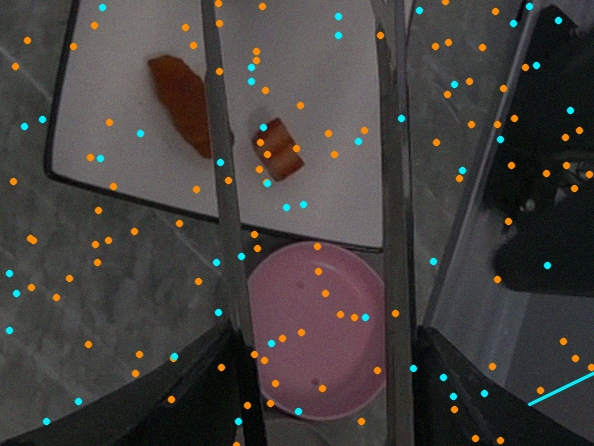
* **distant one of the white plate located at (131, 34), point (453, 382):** the white plate located at (131, 34)
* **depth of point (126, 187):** 0.36 m
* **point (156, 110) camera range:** 0.38 m
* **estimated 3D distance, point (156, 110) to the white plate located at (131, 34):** 0.04 m
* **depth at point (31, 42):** 0.36 m
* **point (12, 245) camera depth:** 0.35 m
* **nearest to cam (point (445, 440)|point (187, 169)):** point (445, 440)
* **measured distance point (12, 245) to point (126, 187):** 0.07 m
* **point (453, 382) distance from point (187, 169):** 0.30 m
